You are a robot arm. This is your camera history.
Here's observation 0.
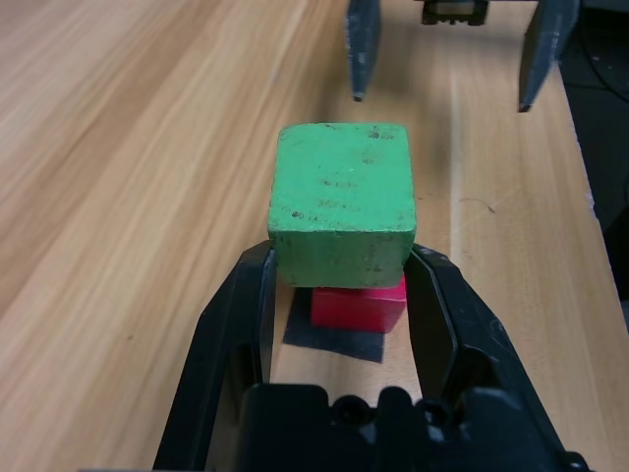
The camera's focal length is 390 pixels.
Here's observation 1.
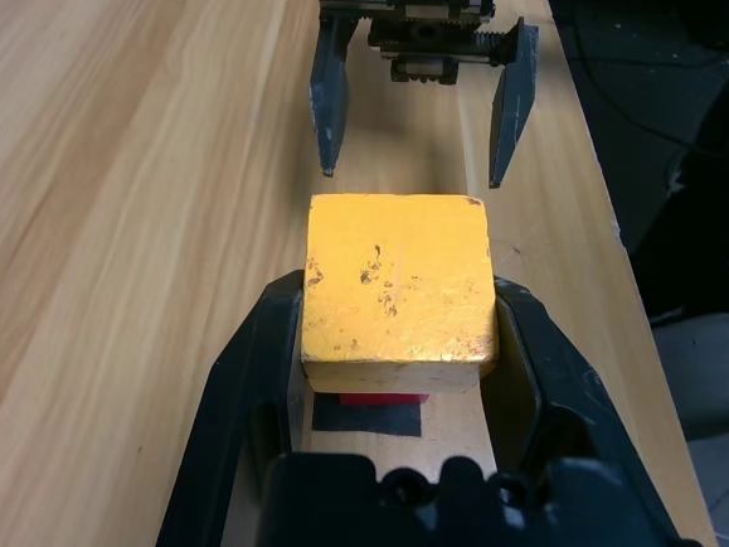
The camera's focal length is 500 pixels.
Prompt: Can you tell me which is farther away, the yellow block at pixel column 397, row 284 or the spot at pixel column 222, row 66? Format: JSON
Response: {"answer": "spot at pixel column 222, row 66"}

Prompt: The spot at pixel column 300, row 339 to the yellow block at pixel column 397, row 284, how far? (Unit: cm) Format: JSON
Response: {"answer_cm": 2.3}

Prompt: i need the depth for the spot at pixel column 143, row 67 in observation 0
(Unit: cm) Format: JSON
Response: {"answer_cm": 31.2}

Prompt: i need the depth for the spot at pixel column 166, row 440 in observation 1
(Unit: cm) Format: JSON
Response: {"answer_cm": 21.8}

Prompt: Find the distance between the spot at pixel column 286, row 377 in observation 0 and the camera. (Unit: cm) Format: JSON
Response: {"answer_cm": 17.9}

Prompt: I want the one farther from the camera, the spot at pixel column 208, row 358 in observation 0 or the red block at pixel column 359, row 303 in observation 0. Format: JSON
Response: {"answer": "red block at pixel column 359, row 303 in observation 0"}

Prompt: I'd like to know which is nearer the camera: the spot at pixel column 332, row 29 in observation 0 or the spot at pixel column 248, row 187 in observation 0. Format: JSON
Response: {"answer": "spot at pixel column 248, row 187 in observation 0"}

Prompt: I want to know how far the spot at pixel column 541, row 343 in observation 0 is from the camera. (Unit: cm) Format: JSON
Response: {"answer_cm": 19.1}

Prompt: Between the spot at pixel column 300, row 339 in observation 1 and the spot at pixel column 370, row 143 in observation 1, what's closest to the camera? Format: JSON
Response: {"answer": "spot at pixel column 300, row 339 in observation 1"}

